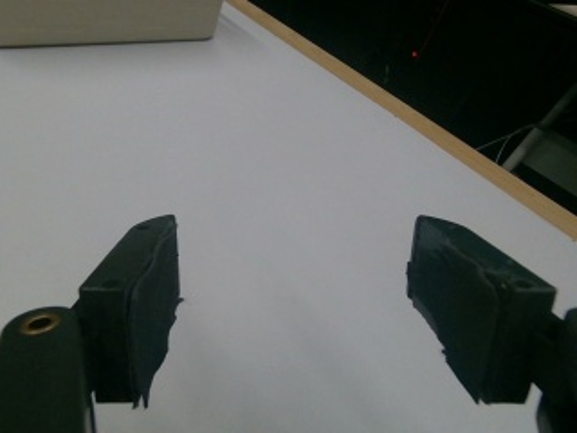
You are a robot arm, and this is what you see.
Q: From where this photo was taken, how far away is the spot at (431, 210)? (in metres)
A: Roughly 0.321 m.
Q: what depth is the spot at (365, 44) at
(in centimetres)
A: Roughly 154.9 cm.
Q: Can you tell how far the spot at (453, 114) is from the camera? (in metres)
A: Roughly 1.600 m.
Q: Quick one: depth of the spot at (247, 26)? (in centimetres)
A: Roughly 50.8 cm.
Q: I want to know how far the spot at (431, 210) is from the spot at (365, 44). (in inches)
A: Roughly 55.5 in.
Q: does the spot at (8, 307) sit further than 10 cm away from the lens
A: Yes.
